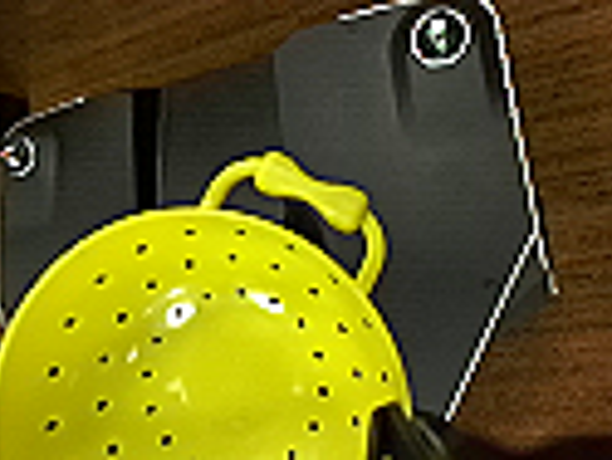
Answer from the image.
Ranking pixel <7, 144> and pixel <531, 300> by depth, the farther comes out as pixel <7, 144>.
The front-to-back separation from pixel <589, 296> back to pixel <36, 193> is 6.3 inches.
The z-distance from the camera to pixel <325, 85> is 17.8 inches.
Pixel <31, 266> is at a depth of 23.2 inches.
The vector from pixel <589, 296> to pixel <7, 144> has a length of 29.1 inches.
The actual distance between pixel <531, 300> and pixel <325, 85> is close to 12.3 inches.
Measured from the camera, pixel <433, 408> is 14.6 inches away.
Pixel <433, 408> and pixel <31, 266> are 20.3 inches apart.
